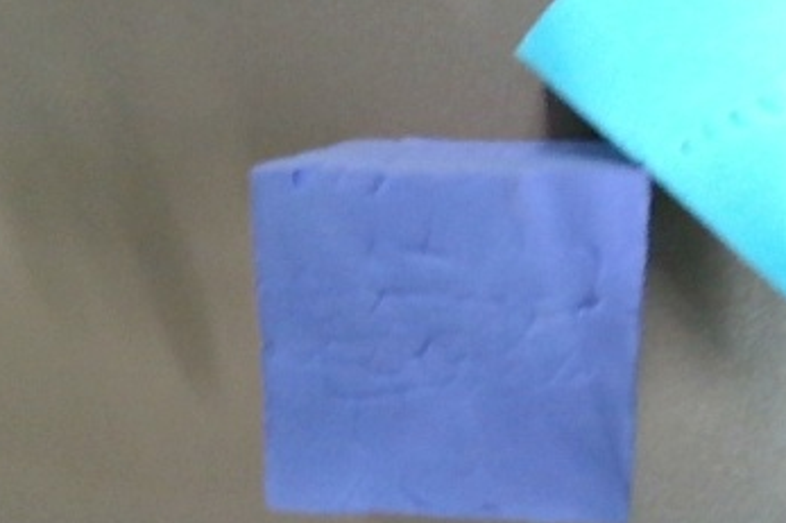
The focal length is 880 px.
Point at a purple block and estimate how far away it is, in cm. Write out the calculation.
Position in the image: (442, 338)
Edges: (258, 320), (638, 337)
Apparent size = sqrt((638 - 258)**2 + (337 - 320)**2) = 380 px
Actual size ~ 6.1 cm
Distance from the camera = focal length * actual size / apparent size = 880 * 6.1 / 380 = 14.1 cm
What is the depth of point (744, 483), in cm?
19.9
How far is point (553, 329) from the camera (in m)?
0.14
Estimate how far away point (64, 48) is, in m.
0.20
